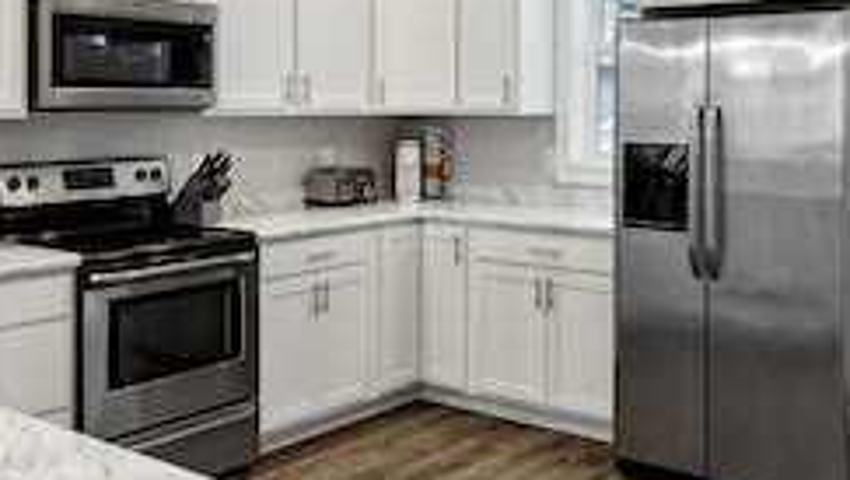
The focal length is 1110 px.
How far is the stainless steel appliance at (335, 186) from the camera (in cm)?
511.7
